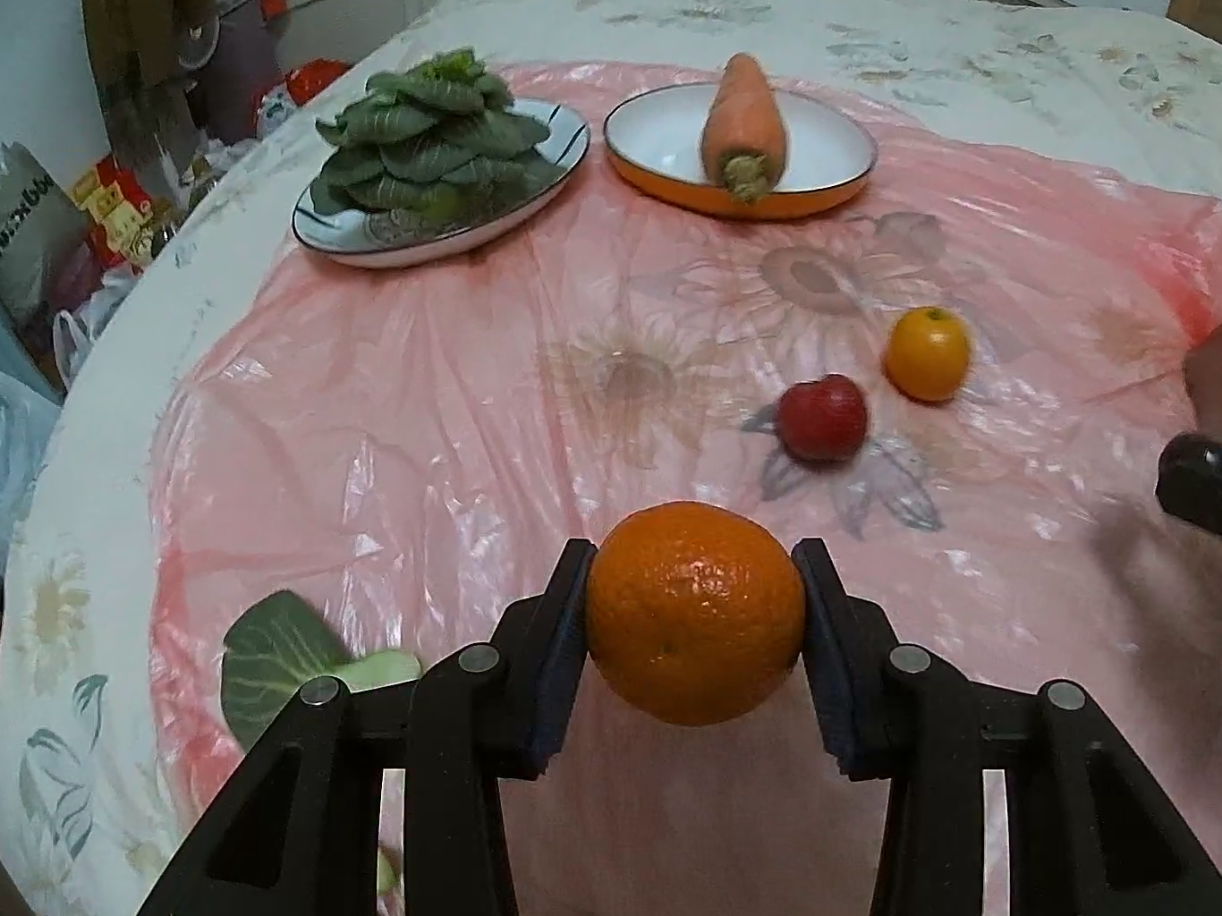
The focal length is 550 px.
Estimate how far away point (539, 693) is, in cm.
7.1
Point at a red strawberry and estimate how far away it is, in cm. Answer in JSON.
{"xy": [823, 419], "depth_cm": 17.9}
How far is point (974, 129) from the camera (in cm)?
37.9
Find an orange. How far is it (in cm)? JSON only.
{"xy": [694, 593], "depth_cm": 8.9}
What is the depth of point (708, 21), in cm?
53.6
